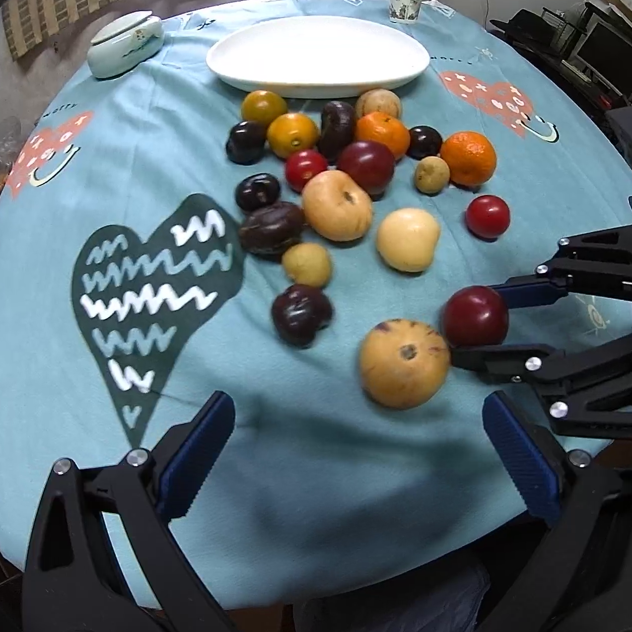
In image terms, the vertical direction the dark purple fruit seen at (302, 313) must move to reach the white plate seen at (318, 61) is up.
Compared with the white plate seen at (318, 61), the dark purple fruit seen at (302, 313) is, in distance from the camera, closer.
